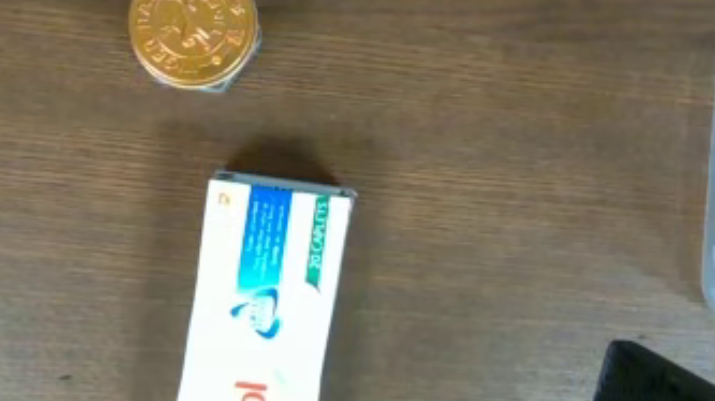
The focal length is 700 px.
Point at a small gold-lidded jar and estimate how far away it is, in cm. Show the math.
Position in the image: (198, 22)
Edge pixels: (127, 25), (258, 25)
Apparent span = 258 − 127 = 131 px
Real span ≈ 4.0 cm
Depth = focal length × real span / apparent span = 700 × 4.0 / 131 = 21.4 cm
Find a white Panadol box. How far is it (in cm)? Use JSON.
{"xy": [263, 361], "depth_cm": 23.1}
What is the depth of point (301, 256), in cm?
23.1
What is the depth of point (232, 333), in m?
0.231
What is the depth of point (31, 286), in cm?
26.3
